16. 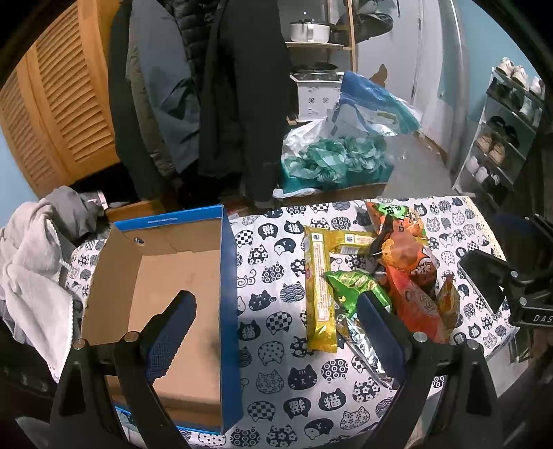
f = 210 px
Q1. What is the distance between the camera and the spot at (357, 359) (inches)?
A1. 10.2 inches

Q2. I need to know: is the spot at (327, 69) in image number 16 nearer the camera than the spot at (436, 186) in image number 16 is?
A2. Yes

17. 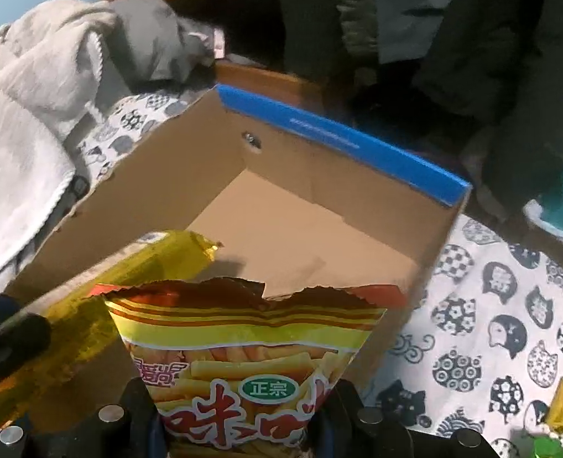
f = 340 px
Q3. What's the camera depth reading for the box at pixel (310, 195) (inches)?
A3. 12.9 inches

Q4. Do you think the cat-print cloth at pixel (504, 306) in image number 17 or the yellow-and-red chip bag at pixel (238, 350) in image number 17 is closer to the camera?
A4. The yellow-and-red chip bag

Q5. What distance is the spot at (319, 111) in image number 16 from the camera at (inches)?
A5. 26.7 inches

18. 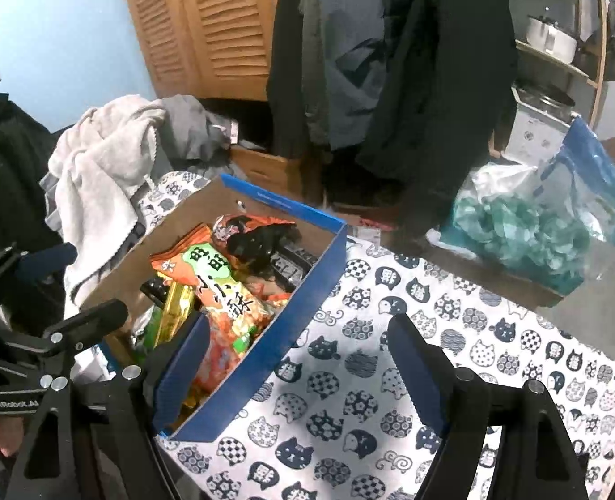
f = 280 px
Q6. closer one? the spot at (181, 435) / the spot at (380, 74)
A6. The spot at (181, 435)

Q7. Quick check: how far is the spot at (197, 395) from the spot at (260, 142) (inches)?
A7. 36.6 inches

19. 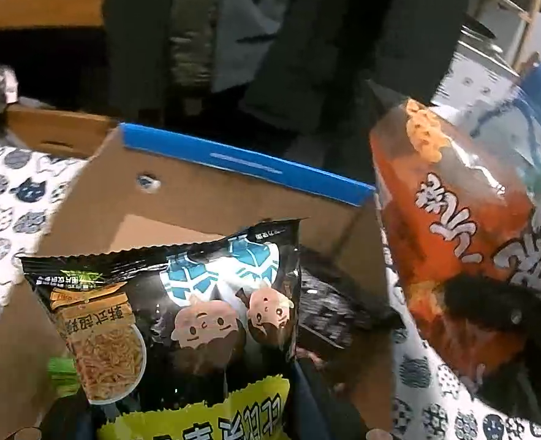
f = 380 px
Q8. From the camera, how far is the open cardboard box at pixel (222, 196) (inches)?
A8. 13.5 inches

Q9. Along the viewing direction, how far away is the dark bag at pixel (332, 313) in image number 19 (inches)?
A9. 8.5 inches

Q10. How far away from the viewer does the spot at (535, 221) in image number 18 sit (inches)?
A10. 14.7 inches

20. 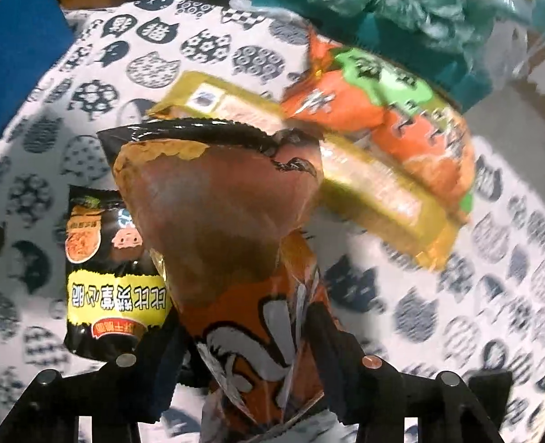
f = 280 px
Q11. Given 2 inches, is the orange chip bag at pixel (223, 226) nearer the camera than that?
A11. No

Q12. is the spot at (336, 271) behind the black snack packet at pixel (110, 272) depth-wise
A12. Yes

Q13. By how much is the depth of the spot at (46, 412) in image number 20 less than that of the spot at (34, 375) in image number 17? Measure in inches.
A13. 2.9 inches

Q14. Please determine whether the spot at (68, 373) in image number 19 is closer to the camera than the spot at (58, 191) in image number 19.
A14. Yes

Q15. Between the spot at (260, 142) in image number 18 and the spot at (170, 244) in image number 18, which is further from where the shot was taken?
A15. The spot at (260, 142) in image number 18

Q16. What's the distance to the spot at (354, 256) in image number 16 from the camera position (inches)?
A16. 14.8 inches

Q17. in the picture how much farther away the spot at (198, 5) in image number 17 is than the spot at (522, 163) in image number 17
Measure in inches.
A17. 17.7 inches

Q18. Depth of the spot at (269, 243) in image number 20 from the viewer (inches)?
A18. 3.6 inches

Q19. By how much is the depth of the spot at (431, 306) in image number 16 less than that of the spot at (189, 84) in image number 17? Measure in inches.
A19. 22.2 inches

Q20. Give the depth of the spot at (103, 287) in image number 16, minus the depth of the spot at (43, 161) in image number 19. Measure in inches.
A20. -4.9 inches

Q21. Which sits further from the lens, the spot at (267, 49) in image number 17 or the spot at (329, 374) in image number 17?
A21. The spot at (267, 49) in image number 17

